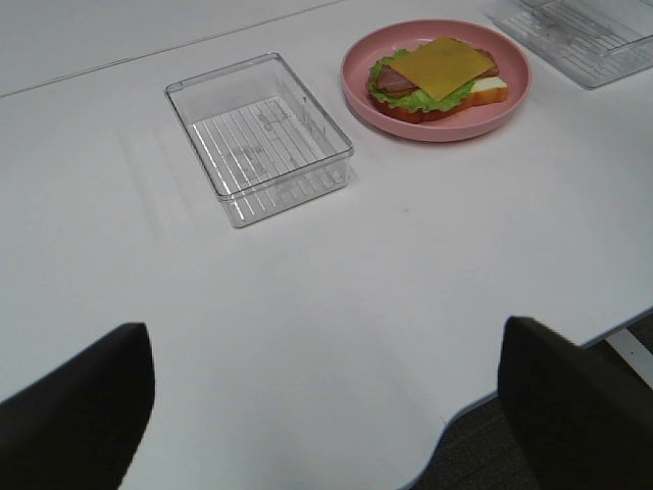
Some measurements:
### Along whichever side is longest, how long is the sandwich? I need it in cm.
14.4 centimetres.

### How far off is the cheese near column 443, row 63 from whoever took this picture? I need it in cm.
55.9 centimetres.

